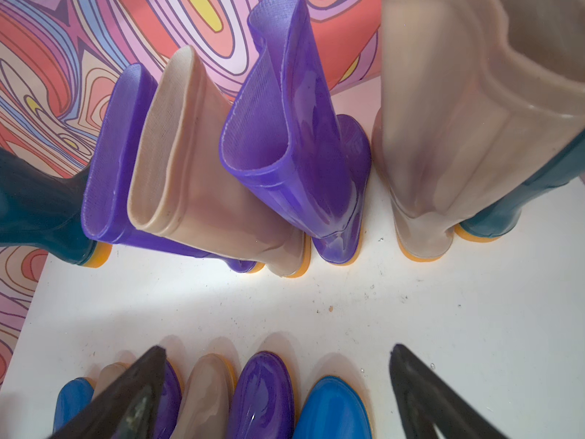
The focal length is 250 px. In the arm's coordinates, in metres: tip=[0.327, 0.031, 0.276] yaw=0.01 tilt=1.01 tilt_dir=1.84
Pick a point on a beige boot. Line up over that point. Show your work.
Beige boot: at (189, 203)
Where the gripper would land: (356, 361)
Error right in the image: about -0.074 m
Error up in the image: about 0.090 m
Image right, in the arm's axes = (cos(yaw), sin(yaw)) = (cos(0.01), sin(0.01)) = (1.000, 0.010)
Image up, in the arm's axes = (-sin(yaw), cos(yaw)) = (-0.010, 1.000)
Move = error right * image right + error up * image up = -0.074 * (1.000, 0.010) + 0.090 * (-0.010, 1.000) = (-0.075, 0.089) m
New position = tip + move = (0.327, 0.031) + (-0.075, 0.089) = (0.252, 0.120) m
Distance to move = sqrt((-0.075)^2 + 0.089^2) = 0.116 m
Lined up already (within 0.02 m)? 0.116 >= 0.02, so no
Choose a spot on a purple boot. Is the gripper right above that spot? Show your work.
Purple boot: at (296, 153)
Where the gripper would land: (356, 361)
Error right in the image: about 0.011 m (measured in the arm's xy plane; from this camera angle, the point appears left of the landing spot)
Error up in the image: about 0.089 m
Image right, in the arm's axes = (cos(yaw), sin(yaw)) = (cos(0.01), sin(0.01)) = (1.000, 0.010)
Image up, in the arm's axes = (-sin(yaw), cos(yaw)) = (-0.010, 1.000)
Move = error right * image right + error up * image up = 0.011 * (1.000, 0.010) + 0.089 * (-0.010, 1.000) = (0.010, 0.089) m
New position = tip + move = (0.327, 0.031) + (0.010, 0.089) = (0.337, 0.120) m
Distance to move = sqrt(0.010^2 + 0.089^2) = 0.090 m
Lined up (within 0.02 m)? 0.090 >= 0.02, so no
